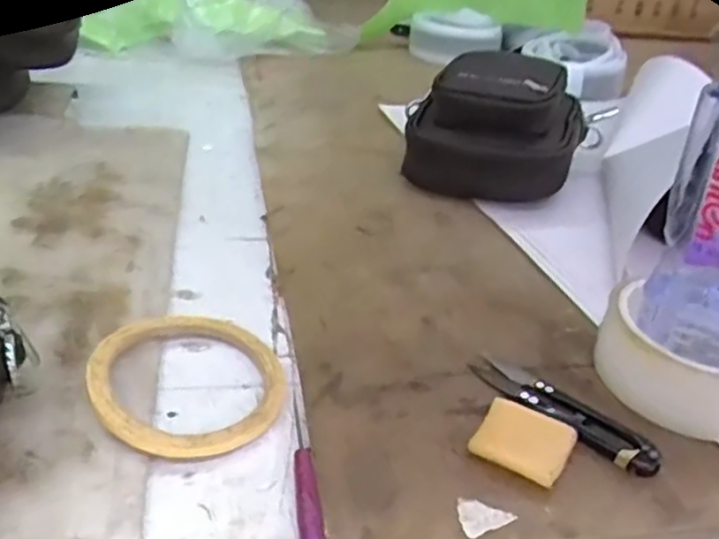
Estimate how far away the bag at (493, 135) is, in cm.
55.6
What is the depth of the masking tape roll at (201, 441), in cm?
34.8
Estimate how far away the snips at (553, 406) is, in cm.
33.6
